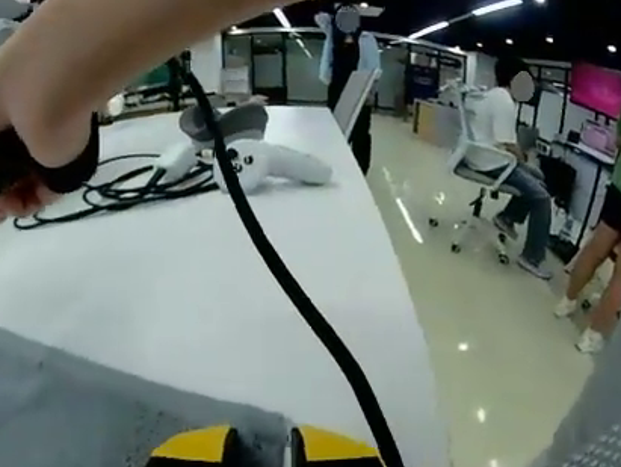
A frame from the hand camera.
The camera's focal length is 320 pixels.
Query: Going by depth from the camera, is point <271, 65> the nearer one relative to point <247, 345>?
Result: No.
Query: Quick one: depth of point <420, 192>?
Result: 2.729 metres.
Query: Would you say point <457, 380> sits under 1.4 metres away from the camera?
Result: Yes.
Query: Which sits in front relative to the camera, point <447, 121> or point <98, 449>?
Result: Point <98, 449>.
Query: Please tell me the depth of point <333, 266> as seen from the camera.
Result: 0.233 metres.
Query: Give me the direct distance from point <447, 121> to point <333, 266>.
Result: 5.261 metres.
